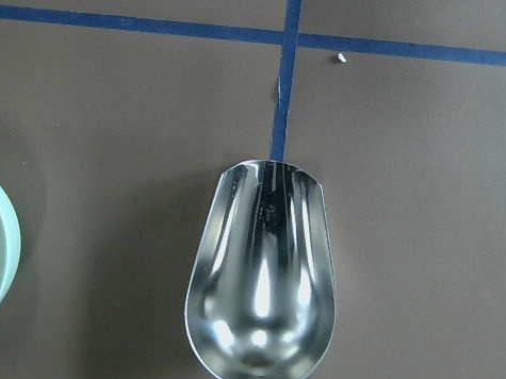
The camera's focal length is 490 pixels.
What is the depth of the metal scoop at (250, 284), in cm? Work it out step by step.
Actual size ≈ 9.6 cm
Edge pixels: (190, 284), (333, 284)
Size in the image = 333 - 190 = 143 px
Distance from the camera = focal length · actual size / size in the image = 490 · 9.6 / 143 = 32.9 cm
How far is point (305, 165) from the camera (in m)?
0.357
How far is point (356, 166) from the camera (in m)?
0.355
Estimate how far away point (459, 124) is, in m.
0.351
